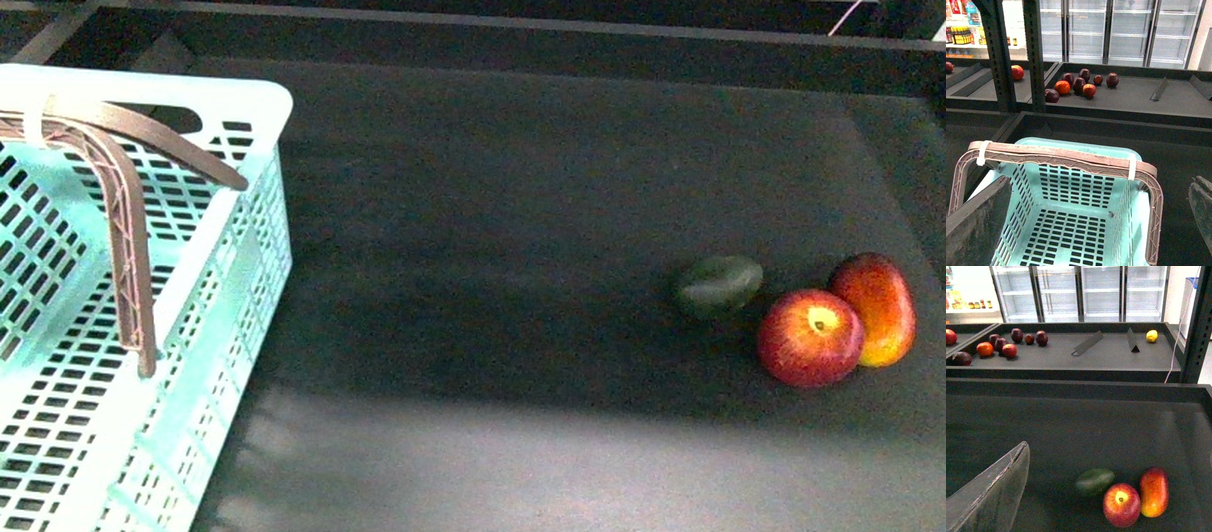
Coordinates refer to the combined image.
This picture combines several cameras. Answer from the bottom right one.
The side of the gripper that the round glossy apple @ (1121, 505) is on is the right.
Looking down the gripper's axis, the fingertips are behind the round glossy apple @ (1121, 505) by 0.200 m.
